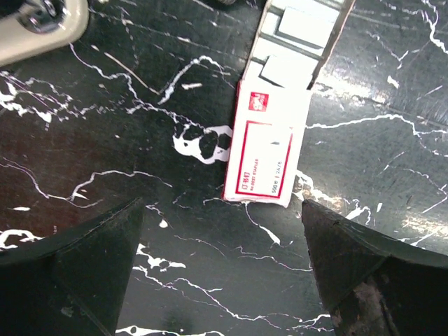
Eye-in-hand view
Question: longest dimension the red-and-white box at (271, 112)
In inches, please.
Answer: Approx. 2.6 inches

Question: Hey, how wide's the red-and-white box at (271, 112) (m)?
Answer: Approx. 0.039 metres

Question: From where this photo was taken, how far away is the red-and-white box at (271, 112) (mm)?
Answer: Approx. 149 millimetres

